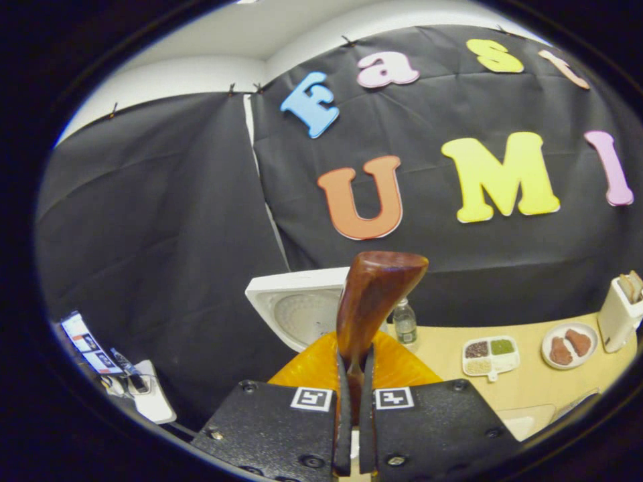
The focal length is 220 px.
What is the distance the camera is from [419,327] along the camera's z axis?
63.1 centimetres

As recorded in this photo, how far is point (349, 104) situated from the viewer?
0.650m

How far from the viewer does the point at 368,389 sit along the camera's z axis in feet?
0.215

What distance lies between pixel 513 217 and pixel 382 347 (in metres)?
0.661

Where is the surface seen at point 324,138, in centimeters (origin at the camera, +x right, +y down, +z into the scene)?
(-0.2, -44.7, 73.9)

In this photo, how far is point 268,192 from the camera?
88.1cm

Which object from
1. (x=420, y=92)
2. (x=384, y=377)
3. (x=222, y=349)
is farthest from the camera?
(x=222, y=349)

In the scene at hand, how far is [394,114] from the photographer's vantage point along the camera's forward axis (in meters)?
0.595

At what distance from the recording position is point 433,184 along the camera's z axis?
594 millimetres

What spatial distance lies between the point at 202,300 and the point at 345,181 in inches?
33.62

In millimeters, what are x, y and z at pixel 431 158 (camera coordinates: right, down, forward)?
(341, -307, 576)

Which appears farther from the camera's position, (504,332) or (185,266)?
(185,266)

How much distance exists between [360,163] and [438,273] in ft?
1.680

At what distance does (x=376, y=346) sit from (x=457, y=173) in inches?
25.96

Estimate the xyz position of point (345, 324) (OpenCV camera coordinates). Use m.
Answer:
(0.010, 0.044, 0.093)

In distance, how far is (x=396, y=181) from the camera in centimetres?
65.7

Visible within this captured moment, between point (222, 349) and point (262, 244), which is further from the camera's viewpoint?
point (222, 349)

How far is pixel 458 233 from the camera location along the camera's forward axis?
22.65 inches

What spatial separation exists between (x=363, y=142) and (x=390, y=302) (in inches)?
29.28

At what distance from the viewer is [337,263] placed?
33.32 inches

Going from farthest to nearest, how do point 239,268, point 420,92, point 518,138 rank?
point 239,268, point 420,92, point 518,138

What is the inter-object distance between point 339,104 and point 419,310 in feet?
3.110

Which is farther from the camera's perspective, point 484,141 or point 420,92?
point 420,92
